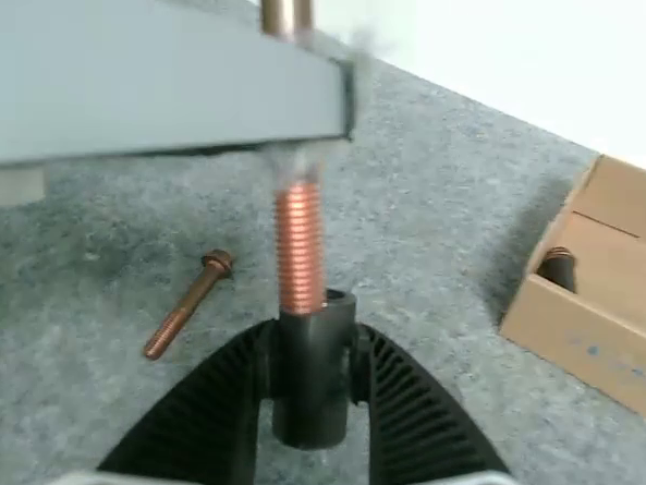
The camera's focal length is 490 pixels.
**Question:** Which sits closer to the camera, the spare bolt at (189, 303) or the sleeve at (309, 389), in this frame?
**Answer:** The sleeve

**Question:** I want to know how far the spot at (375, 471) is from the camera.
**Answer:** 8.4 cm

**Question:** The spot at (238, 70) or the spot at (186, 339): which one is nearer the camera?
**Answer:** The spot at (238, 70)

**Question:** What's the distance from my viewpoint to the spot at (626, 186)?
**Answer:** 33.0 cm

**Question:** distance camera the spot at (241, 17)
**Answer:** 63.1 cm

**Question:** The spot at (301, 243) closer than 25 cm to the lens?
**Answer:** Yes

